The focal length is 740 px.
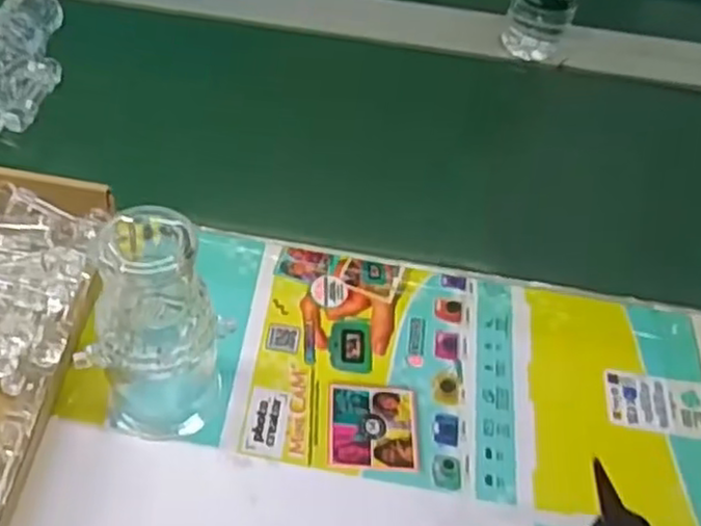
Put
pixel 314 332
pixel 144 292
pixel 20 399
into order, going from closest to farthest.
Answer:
pixel 144 292 < pixel 20 399 < pixel 314 332

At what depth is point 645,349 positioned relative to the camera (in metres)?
0.606

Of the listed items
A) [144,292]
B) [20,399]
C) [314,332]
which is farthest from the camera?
[314,332]

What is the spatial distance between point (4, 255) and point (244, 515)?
0.823 ft

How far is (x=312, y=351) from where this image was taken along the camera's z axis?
1.812 feet

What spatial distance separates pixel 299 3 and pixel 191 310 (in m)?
0.617

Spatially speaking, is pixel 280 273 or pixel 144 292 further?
pixel 280 273

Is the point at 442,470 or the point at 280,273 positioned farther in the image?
the point at 280,273

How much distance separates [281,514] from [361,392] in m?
0.106

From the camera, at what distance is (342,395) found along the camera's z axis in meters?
0.535

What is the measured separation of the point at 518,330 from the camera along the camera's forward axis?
0.589 meters

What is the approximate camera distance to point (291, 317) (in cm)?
56.5

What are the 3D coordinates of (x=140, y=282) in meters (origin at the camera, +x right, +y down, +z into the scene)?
(-0.118, 0.011, 0.402)

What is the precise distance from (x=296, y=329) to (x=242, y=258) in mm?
77

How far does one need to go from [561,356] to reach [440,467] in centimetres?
13.7

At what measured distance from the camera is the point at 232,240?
59.9 cm

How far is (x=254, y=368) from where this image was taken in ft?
1.757

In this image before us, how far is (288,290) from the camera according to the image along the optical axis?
57.8 centimetres

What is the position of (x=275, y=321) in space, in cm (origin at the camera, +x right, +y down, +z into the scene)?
(-5.9, 4.5, 56.2)

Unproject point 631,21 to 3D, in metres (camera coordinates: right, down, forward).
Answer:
(0.496, -0.432, 1.376)

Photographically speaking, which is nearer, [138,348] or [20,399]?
[138,348]

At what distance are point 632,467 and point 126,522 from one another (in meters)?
0.350

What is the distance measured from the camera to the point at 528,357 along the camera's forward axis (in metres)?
0.576
